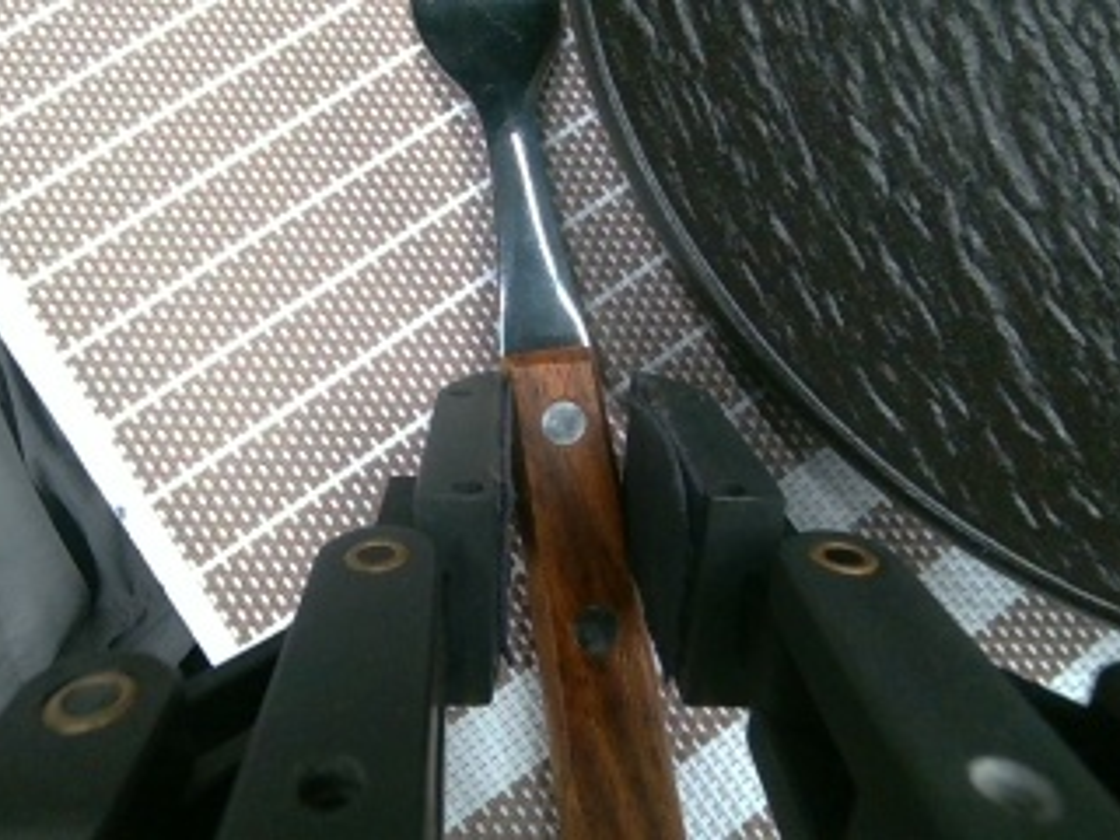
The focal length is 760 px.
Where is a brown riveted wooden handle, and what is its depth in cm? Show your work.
Location: (603, 701)
Edge pixels: (533, 604), (630, 591)
Apparent size = sqrt((630 - 533)**2 + (604 - 591)**2) = 98 px
Physical size ~ 1.2 cm
Distance from the camera = focal length * physical size / apparent size = 760 * 1.2 / 98 = 9.3 cm
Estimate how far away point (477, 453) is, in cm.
8.0
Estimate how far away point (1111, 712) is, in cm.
5.7
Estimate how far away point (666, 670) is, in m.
0.08
